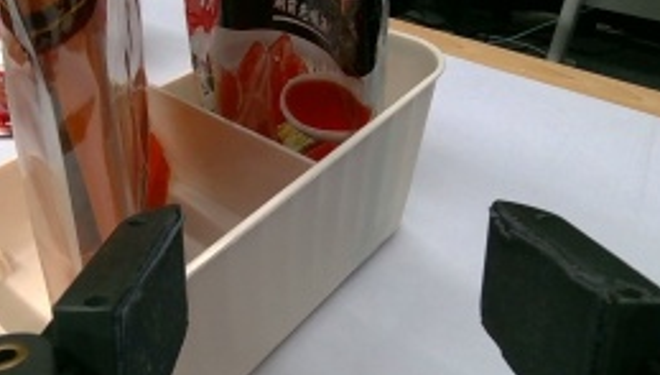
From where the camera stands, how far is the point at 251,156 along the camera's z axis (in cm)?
24.4

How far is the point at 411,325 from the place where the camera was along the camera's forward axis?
24.1 centimetres

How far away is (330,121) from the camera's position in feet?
0.709

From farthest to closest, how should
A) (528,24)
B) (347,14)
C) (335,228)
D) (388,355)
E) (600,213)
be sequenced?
(528,24), (600,213), (388,355), (335,228), (347,14)

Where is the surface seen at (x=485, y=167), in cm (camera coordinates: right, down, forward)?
(8.9, -1.2, 32.9)

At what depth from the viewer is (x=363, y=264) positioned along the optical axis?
26.7cm

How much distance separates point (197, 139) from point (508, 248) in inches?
7.92

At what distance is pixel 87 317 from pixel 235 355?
5.31 inches

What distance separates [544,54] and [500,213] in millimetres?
1970

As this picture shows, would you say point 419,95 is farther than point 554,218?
Yes

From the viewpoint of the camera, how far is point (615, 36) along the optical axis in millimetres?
2023

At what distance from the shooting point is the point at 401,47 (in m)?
0.250

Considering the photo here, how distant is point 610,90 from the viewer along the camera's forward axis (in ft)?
1.421

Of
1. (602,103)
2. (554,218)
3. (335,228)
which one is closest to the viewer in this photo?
(554,218)

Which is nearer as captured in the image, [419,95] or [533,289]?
[533,289]

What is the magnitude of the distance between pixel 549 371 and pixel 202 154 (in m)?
0.214

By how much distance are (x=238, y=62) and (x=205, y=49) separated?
0.108 feet

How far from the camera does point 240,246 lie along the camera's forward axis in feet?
0.508

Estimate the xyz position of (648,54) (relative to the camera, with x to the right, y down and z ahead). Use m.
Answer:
(1.055, -0.440, 1.929)

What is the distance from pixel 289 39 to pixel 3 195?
144 mm

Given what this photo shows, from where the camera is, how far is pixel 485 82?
0.405m

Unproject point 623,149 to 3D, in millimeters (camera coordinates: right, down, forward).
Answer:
(176, -23, 347)
